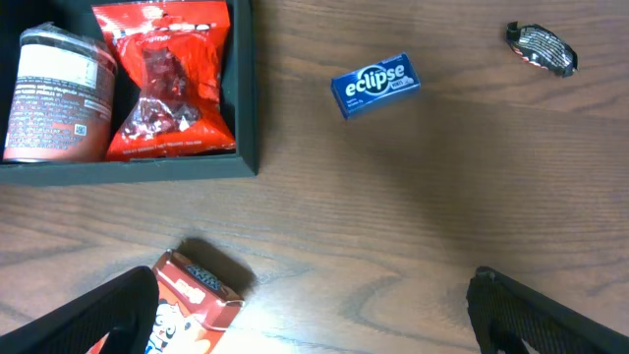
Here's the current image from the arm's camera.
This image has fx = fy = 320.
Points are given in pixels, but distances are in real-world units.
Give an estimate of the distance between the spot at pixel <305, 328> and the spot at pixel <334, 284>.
45mm
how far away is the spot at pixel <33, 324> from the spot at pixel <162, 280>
202mm
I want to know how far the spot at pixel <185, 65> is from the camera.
268mm
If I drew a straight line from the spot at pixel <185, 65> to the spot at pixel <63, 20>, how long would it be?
159mm
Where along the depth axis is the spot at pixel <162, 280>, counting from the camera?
242mm
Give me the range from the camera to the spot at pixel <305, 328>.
278mm
